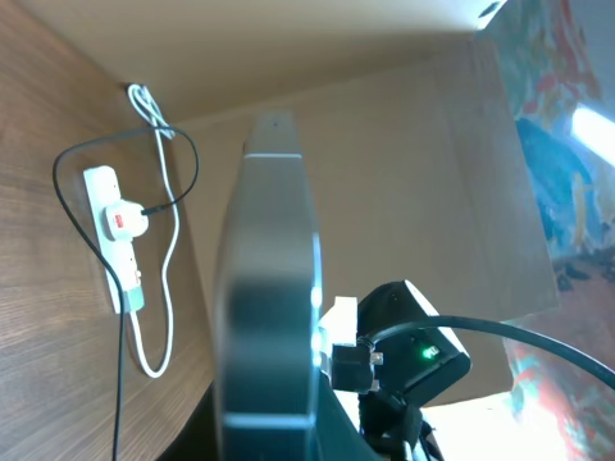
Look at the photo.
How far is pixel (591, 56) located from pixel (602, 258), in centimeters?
Just about 108.7 cm.
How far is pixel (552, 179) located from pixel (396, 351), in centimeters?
Just about 246.3 cm.
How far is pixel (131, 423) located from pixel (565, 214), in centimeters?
Just about 244.9 cm.
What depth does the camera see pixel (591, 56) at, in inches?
Depth: 93.6 in.
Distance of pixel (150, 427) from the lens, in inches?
Approximately 22.2 in.
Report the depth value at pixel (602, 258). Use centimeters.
Roughly 233.3 cm.
